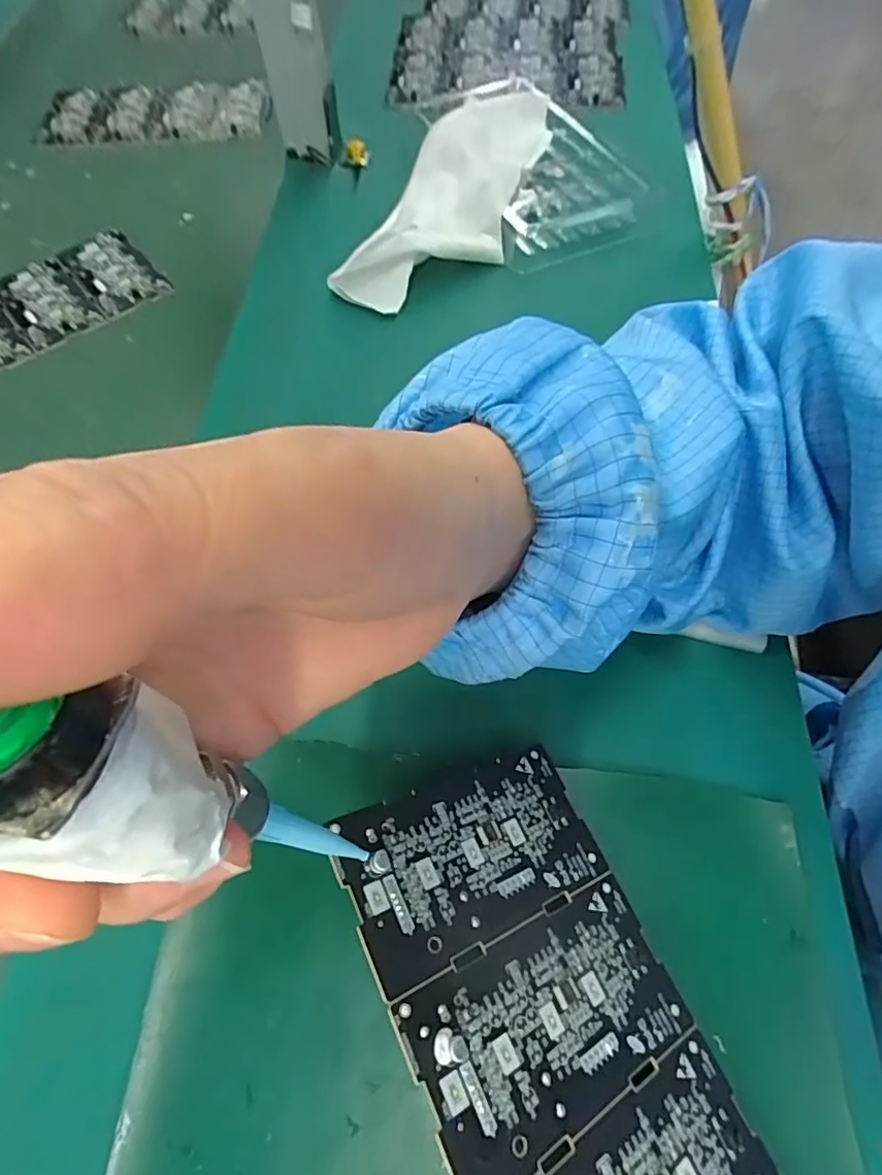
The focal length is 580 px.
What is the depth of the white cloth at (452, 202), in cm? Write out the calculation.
Endpoints: (537, 90), (385, 314)
Real size ≈ 20.8 cm
Size in the image = √((537 - 385)² + (314 - 90)²) = 271 px
Depth = focal length · real size / size in the image = 580 · 20.8 / 271 = 44.5 cm
